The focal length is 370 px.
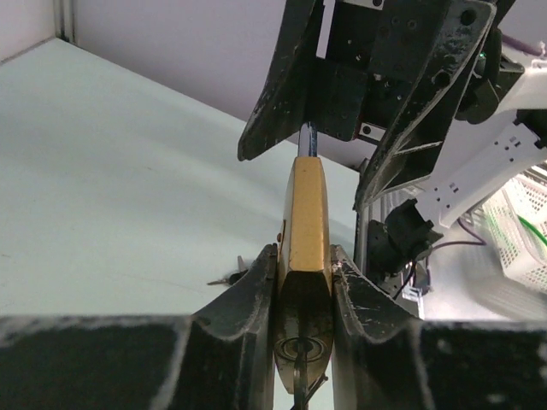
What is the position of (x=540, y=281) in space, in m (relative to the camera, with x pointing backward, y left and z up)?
(-0.754, -0.593, -0.170)

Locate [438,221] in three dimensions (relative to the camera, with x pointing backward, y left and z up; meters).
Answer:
(-0.548, -0.257, -0.026)

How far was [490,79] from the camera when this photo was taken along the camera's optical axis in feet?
0.973

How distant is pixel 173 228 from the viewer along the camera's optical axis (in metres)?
0.586

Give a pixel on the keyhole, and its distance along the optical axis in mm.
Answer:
(303, 348), 103 mm

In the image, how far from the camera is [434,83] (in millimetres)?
187

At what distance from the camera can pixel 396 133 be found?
0.601 ft

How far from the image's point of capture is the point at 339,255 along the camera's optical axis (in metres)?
0.123

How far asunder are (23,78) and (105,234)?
368 millimetres

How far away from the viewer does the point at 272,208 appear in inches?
27.04

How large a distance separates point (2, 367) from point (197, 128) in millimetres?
760

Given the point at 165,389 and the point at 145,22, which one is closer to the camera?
the point at 165,389

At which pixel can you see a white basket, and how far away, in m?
[544,239], 0.906 m

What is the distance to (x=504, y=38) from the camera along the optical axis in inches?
13.46

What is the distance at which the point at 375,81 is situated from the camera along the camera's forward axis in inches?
9.36

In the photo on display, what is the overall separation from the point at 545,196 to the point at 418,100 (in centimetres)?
102.0

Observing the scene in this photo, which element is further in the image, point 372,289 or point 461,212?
point 461,212

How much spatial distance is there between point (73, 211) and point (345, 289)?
0.548 meters

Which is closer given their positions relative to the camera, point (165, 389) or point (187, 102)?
point (165, 389)
